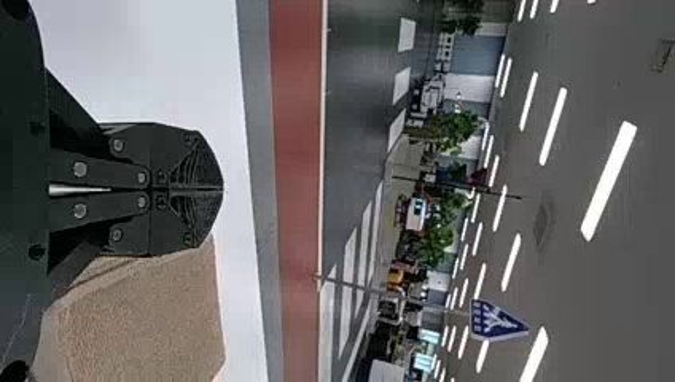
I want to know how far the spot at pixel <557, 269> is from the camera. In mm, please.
That's 4316 millimetres.
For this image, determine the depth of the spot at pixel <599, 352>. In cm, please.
Estimated at 307.7 centimetres.
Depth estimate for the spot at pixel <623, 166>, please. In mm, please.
About 3223 millimetres.
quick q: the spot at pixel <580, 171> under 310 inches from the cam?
Yes
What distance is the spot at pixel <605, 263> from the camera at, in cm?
It's 321.9 centimetres away.
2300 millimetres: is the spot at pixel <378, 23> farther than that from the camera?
Yes
